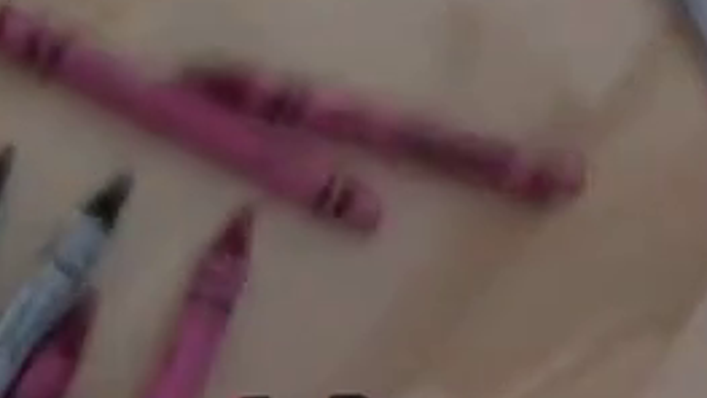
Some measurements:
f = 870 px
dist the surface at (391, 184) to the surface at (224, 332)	1.9 inches.
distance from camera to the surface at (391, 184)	7.3 inches.
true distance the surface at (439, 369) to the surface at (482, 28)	3.0 inches.
